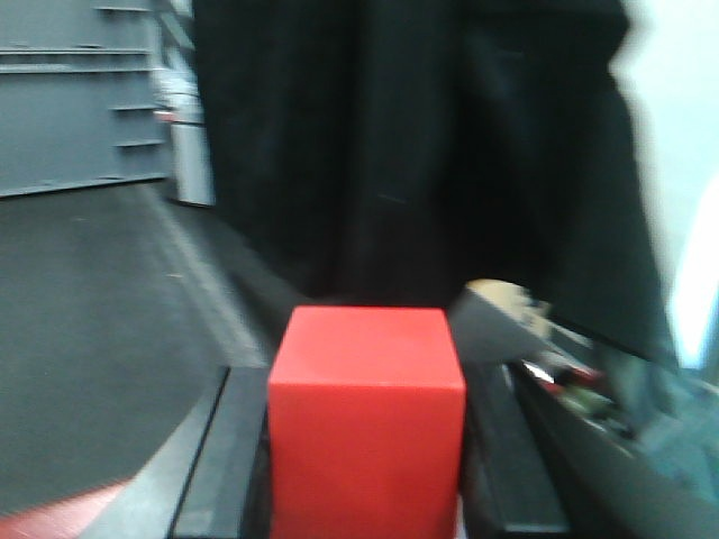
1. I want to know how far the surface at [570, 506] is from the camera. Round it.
I'd estimate 7 cm.
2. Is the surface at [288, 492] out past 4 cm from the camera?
yes
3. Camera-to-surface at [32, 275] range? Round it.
About 70 cm from the camera.
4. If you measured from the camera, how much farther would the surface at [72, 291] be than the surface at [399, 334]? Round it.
Approximately 56 cm.
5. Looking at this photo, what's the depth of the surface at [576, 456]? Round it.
8 cm from the camera.
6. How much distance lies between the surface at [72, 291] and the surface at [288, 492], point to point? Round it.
My estimate is 66 cm.
